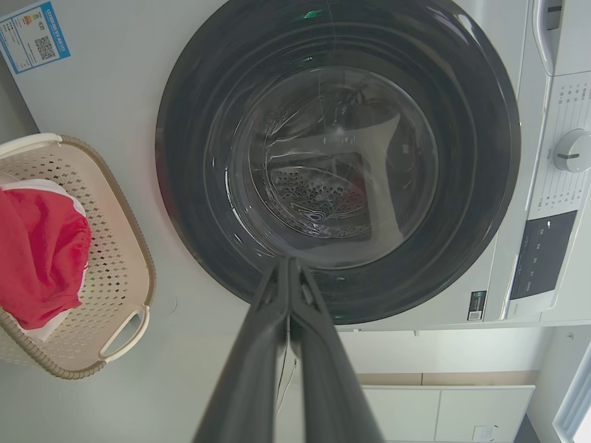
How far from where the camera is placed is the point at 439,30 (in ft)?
1.07

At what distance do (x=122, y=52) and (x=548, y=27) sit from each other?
487 mm

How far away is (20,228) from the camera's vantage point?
0.32m

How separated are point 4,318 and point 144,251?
0.753ft

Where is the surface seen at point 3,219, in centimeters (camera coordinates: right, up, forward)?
(-31.3, 0.3, 31.3)

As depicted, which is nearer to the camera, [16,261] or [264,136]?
[16,261]

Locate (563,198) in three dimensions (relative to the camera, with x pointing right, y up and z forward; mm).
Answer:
(356, 31, 395)

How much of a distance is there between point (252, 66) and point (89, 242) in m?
0.33

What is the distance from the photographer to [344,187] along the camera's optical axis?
0.48 metres

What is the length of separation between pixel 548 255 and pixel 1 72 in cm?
81.5

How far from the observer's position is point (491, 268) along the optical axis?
448 millimetres

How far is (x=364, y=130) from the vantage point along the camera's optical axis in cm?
44.1

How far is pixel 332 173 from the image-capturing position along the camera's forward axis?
47.6 centimetres

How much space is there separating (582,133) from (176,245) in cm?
57.2

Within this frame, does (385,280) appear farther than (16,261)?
Yes

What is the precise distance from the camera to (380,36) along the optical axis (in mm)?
356

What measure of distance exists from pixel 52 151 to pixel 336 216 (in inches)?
15.61

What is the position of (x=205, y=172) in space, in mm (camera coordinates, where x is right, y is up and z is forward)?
(-123, 66, 418)

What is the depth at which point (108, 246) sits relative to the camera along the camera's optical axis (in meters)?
0.47

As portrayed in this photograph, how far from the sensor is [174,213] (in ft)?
1.41

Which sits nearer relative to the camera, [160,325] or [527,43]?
[527,43]
